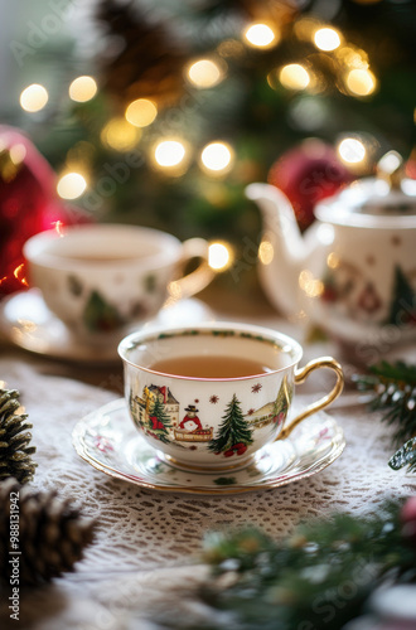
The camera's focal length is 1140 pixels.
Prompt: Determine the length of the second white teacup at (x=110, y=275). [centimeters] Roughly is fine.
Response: Estimated 12 cm.

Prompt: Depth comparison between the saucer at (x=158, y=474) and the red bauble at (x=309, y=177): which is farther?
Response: Looks like the red bauble.

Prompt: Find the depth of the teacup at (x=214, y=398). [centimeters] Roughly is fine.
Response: 57 cm.

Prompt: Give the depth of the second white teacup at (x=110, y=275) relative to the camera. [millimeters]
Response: The second white teacup at (x=110, y=275) sits about 750 mm away.

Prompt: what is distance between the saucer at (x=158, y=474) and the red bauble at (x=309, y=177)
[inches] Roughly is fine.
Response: approx 13 in

